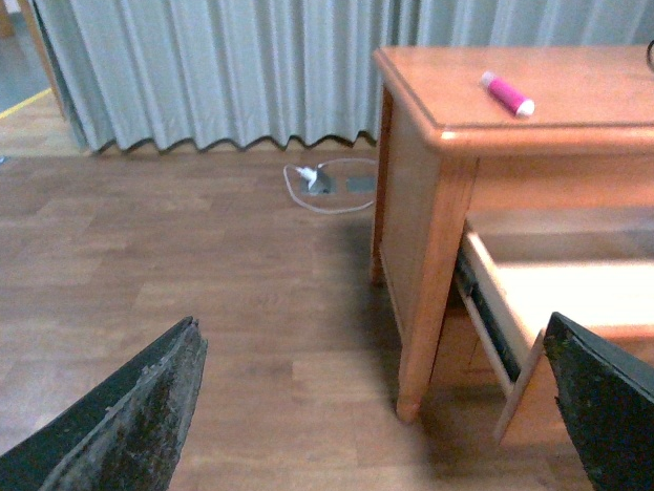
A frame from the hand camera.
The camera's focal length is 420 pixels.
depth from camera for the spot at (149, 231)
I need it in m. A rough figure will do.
1.19m
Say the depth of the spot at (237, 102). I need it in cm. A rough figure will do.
158cm
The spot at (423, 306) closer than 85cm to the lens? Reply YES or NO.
YES
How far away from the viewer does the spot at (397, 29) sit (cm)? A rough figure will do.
149cm
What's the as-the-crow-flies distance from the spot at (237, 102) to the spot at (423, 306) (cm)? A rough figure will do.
131cm
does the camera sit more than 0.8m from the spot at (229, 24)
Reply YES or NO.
YES
